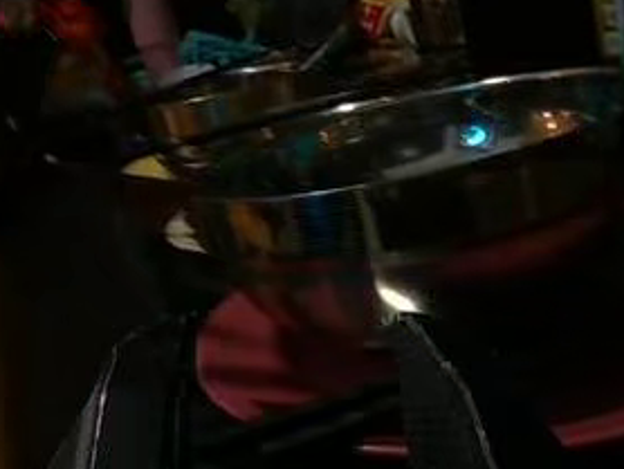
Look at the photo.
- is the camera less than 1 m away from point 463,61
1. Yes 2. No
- 1.
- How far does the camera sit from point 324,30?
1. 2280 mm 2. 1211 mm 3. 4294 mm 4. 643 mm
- 2.
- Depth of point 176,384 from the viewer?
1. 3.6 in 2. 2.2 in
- 1.
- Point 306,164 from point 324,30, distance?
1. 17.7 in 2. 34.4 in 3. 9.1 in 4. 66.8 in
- 2.
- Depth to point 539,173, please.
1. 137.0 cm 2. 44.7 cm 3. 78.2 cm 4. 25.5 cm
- 4.
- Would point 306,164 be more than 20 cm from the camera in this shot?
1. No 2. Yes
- 2.
